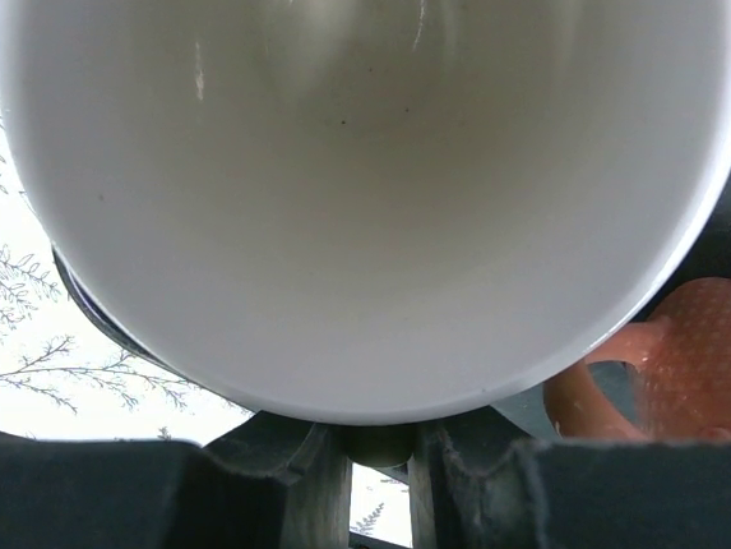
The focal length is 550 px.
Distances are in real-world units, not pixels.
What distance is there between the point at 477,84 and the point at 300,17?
0.049 metres

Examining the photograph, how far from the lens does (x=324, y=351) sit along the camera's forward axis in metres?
0.083

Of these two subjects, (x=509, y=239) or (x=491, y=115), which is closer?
(x=509, y=239)

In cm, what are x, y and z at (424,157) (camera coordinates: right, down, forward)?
(1.3, -2.7, 12.5)

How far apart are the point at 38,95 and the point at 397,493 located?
204 mm

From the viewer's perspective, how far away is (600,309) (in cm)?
7.3

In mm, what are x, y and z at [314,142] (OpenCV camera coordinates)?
(-12, -32, 136)

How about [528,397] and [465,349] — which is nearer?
[465,349]

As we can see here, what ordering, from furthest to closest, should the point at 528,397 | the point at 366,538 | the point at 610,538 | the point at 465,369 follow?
the point at 366,538, the point at 528,397, the point at 465,369, the point at 610,538

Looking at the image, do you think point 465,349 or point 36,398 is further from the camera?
point 36,398

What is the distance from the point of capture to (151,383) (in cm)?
21.1

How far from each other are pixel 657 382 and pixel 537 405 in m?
0.057

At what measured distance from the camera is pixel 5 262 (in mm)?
191

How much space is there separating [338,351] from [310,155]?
0.062 meters

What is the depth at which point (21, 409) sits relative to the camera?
0.220m

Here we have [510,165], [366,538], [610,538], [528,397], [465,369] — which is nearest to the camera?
[610,538]

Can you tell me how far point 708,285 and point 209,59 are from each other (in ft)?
0.522

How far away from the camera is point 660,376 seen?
0.502ft

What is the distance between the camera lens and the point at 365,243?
4.10 inches

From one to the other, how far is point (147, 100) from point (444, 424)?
0.071m

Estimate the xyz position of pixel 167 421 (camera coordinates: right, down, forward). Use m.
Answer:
(-0.078, 0.058, 0.219)

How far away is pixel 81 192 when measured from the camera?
0.246 ft

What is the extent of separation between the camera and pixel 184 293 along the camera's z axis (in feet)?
0.265
